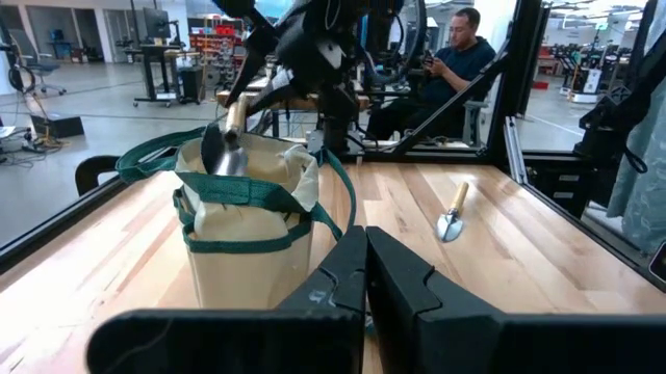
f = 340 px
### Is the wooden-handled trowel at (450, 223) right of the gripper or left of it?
right

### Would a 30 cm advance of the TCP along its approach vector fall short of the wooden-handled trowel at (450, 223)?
yep

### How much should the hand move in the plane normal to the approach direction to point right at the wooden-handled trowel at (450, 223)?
16.2 cm to the right, then 16.8 cm down

